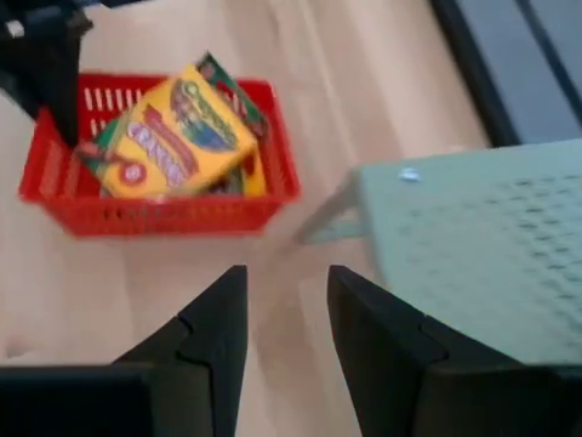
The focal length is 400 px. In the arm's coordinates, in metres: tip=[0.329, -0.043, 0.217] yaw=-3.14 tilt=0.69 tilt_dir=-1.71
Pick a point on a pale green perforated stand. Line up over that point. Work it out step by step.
Pale green perforated stand: pixel (500, 231)
Where the gripper would land: (237, 326)
Offset right in the image ≈ 0.125 m
Offset up in the image ≈ 0.041 m
Image right, in the arm's axes = (cos(yaw), sin(yaw)) = (cos(-3.14), sin(-3.14)) = (-1.000, -0.002)
Image up, in the arm's axes = (-sin(yaw), cos(yaw)) = (0.002, -1.000)
Move = offset right × image right + offset up × image up = 0.125 × (-1.000, -0.002) + 0.041 × (0.002, -1.000) = (-0.125, -0.041) m
Target = tip + move = (0.329, -0.043) + (-0.125, -0.041) = (0.204, -0.084) m
Length of the move = √((-0.125)² + (-0.041)²) = 0.132 m
Lined up before moving (within 0.02 m)? 0.132 ≥ 0.02, so no
